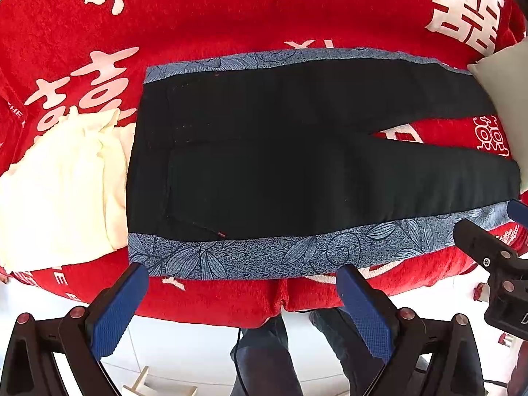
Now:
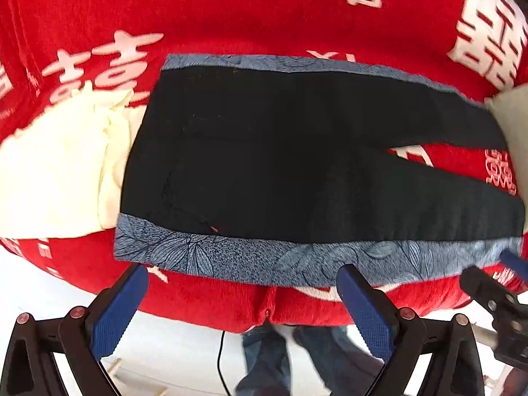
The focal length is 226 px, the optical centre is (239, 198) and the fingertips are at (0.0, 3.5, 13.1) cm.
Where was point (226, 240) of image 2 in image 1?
[234, 243]
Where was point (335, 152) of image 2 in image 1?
[325, 143]
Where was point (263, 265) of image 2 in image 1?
[272, 261]
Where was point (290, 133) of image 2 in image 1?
[279, 131]
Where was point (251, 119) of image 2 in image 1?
[239, 122]
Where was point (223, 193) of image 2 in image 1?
[224, 199]
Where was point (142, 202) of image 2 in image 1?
[148, 219]
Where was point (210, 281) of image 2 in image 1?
[225, 283]
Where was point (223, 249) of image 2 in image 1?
[233, 252]
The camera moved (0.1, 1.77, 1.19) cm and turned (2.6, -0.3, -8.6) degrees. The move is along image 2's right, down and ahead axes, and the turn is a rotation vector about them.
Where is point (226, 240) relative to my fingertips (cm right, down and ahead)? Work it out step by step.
Match in image 1: (234, 243)
Lens distortion: small
With the camera's turn undone = (234, 243) rotated by (-2.6, 0.3, 8.6) degrees = (228, 253)
Parallax in y = 253 − 240 = 13 px
Pixels from centre = 253 − 198 = 55 px
Depth = (focal length × move down − pixels from centre × move ahead) ÷ parallax = (226 × 1.77 − 55 × 1.19) ÷ 13 = (400.02 − 65.45) ÷ 13 = 334.57 ÷ 13 = 25.7 cm
Right of the camera = (x − centre x) × depth ÷ focal length = (226 − 239) × 25.7 ÷ 226 = -1.5 cm
Down from the camera = (y − centre y) × depth ÷ focal length = (240 − 198) × 25.7 ÷ 226 = 4.8 cm
From the fingertips = (right, down, depth) − fingertips = (-1.5, 4.8, 25.7) − (0.0, 3.5, 13.1) = (-1.5, 1.3, 12.6) cm
Would closing now pinch that exact spot? no
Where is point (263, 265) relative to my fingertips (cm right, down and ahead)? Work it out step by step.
Match in image 1: (272, 261)
Lens distortion: small
With the camera's turn undone = (272, 261) rotated by (-2.6, 0.3, 8.6) degrees = (263, 277)
Parallax in y = 277 − 265 = 12 px
Pixels from centre = 277 − 198 = 79 px
Depth = (focal length × move down − pixels from centre × move ahead) ÷ parallax = (226 × 1.77 − 79 × 1.19) ÷ 12 = (400.02 − 94.01) ÷ 12 = 306.01 ÷ 12 = 25.5 cm
Right of the camera = (x − centre x) × depth ÷ focal length = (263 − 239) × 25.5 ÷ 226 = 2.7 cm
Down from the camera = (y − centre y) × depth ÷ focal length = (265 − 198) × 25.5 ÷ 226 = 7.6 cm
From the fingertips = (right, down, depth) − fingertips = (2.7, 7.6, 25.5) − (0.0, 3.5, 13.1) = (2.7, 4.1, 12.4) cm
Would closing now pinch that exact spot? no
